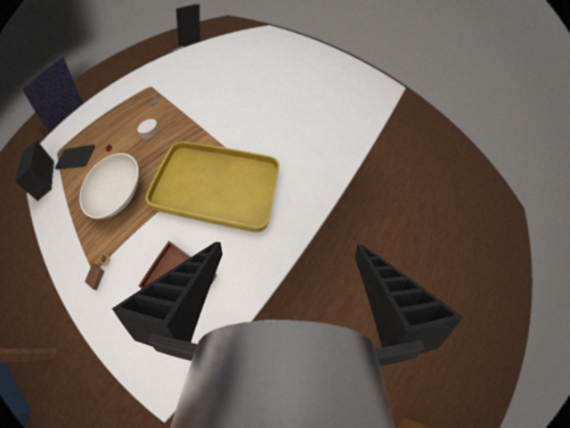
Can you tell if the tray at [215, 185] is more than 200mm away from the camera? Yes
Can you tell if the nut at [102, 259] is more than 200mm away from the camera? Yes
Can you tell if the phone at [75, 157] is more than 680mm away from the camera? No
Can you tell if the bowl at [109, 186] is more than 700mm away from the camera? No
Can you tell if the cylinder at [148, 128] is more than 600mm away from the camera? No
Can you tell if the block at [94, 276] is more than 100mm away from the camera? Yes
